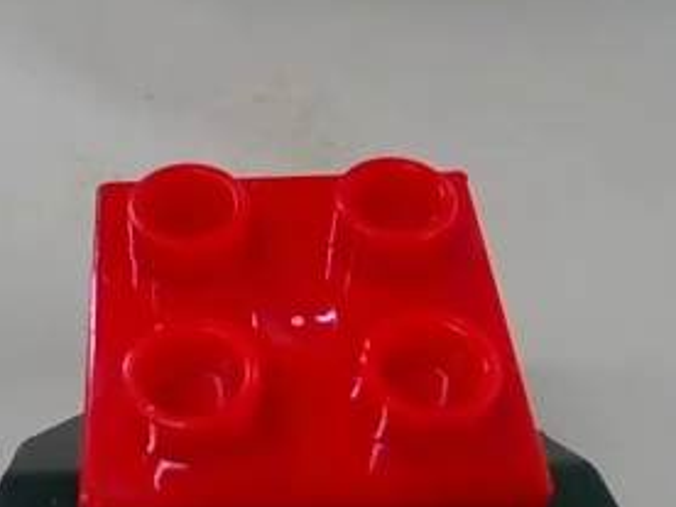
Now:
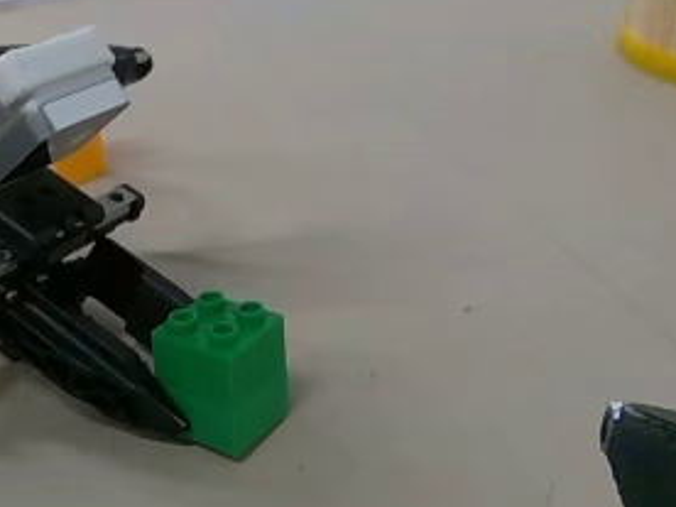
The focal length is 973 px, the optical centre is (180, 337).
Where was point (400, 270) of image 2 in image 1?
out of view
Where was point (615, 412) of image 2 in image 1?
on the gripper
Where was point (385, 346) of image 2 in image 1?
out of view
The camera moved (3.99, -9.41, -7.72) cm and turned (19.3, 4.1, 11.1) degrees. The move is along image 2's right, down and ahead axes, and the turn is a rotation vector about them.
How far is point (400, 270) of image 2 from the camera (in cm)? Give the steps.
Match in image 1: out of view, so can't triangulate
Depth ~ 38.3 cm
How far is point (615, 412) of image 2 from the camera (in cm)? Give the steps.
Match in image 1: it moves with the camera, so can't triangulate
Depth ~ 10.0 cm
